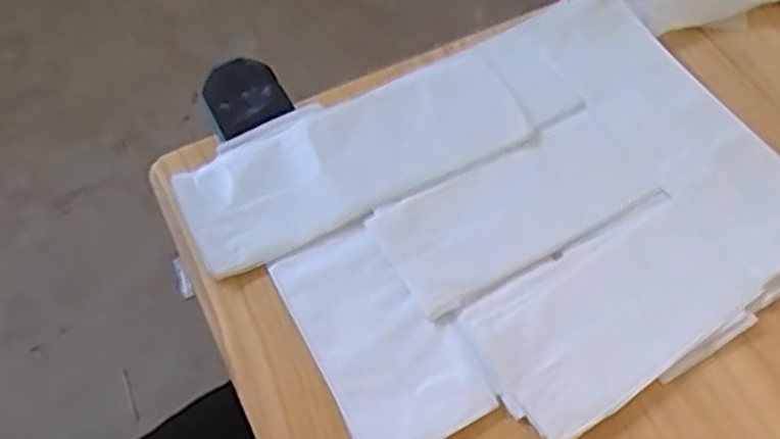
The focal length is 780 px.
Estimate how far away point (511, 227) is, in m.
0.532
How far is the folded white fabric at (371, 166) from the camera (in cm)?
54.8
